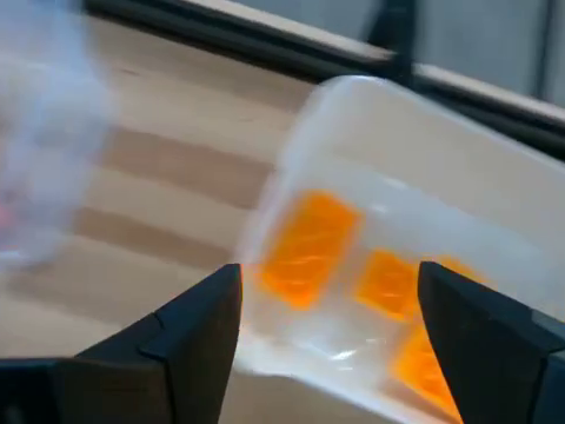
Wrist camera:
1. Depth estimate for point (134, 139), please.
The camera is 249 mm from point (134, 139).
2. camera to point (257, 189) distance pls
It's about 248 mm away.
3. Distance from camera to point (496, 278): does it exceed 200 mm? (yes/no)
yes
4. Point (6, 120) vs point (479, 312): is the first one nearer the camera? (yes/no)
no
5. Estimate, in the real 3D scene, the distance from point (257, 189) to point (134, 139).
Just about 85 mm.
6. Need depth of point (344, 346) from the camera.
I'd say 230 mm.
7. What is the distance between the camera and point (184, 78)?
It's roughly 261 mm from the lens.
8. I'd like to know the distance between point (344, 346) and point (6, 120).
roughly 252 mm
